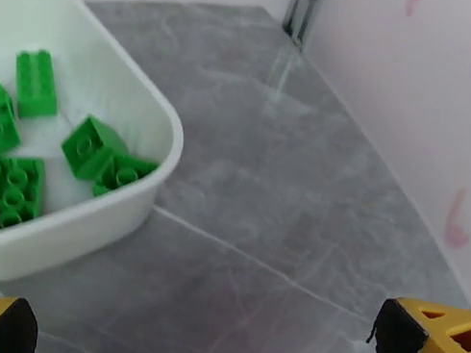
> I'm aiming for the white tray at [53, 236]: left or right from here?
To bring the tool in line with the white tray at [53, 236], nudge it left.
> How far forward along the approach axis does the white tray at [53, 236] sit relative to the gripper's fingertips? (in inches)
The remaining forward travel before the fingers are even with the white tray at [53, 236] is 3.0 in.
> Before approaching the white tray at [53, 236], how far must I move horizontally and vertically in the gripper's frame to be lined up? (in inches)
In the tool frame, pointing the fingers straight at the white tray at [53, 236] calls for a shift of 2.9 in to the left and 1.7 in down.
